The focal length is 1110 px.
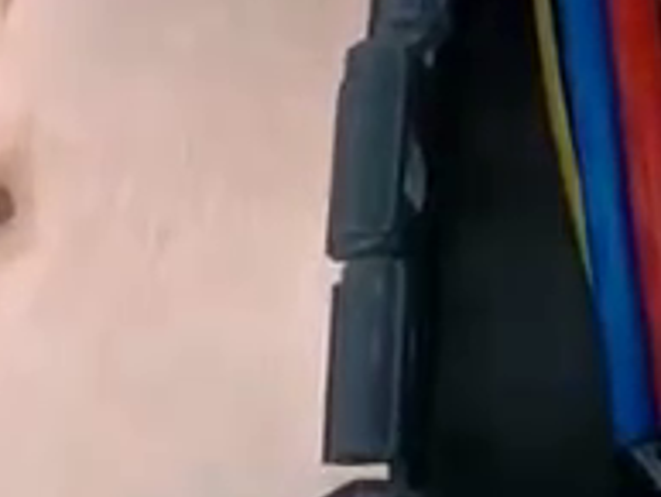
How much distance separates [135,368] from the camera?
0.118 metres

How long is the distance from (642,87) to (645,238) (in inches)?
0.56

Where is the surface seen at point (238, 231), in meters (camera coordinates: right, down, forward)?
(-0.009, -0.002, 0.118)

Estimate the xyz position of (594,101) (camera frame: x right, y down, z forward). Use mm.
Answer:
(25, -14, 103)

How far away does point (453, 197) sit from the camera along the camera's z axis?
0.108 m

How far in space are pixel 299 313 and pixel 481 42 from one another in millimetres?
32

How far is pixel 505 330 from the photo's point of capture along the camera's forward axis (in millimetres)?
106

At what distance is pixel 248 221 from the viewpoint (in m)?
0.118

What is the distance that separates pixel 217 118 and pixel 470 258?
0.032 meters

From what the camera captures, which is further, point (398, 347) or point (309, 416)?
point (309, 416)

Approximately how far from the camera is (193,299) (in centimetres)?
11.8

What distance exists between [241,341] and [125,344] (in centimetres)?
1.2

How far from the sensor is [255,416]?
0.113 metres

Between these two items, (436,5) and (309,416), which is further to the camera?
(309,416)

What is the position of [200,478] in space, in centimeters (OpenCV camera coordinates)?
(-1.2, 2.3, 11.3)

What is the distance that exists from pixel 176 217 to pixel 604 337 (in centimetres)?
4.6

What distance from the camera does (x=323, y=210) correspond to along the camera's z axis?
0.382 feet

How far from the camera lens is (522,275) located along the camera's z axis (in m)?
0.106

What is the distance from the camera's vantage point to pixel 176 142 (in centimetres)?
12.2
